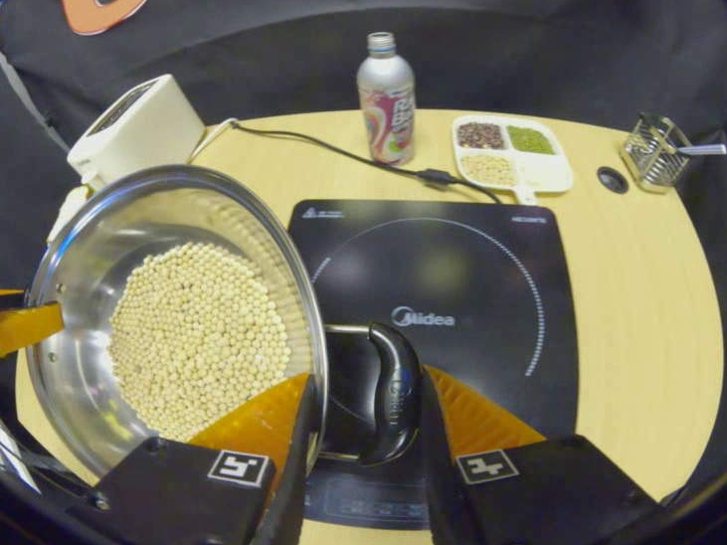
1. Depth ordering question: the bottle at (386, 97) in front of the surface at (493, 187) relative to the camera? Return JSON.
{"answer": true}
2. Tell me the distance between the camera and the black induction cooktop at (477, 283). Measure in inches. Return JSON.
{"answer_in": 10.5}
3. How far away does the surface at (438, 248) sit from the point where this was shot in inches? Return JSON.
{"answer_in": 11.5}
